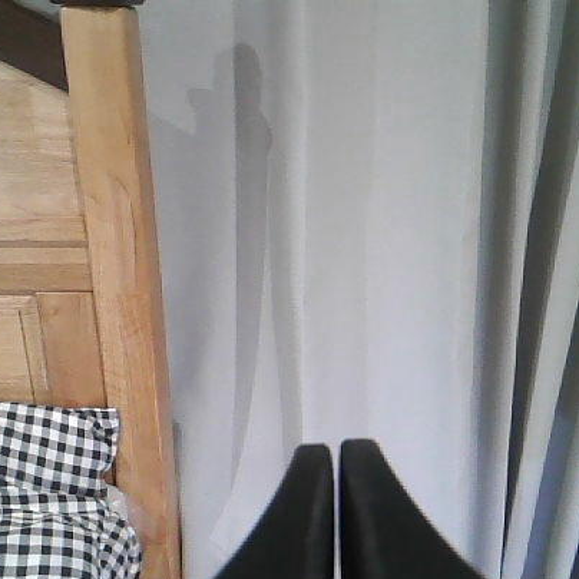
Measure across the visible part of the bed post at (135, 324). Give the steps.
Physical size: about 7.1 cm
Edges: (99, 327), (162, 322)
Size in the image = sqrt((162 - 99)^2 + (327 - 322)^2) = 63 px
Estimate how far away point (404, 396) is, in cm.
92.5
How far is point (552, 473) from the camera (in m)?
1.140
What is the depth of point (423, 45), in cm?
81.9
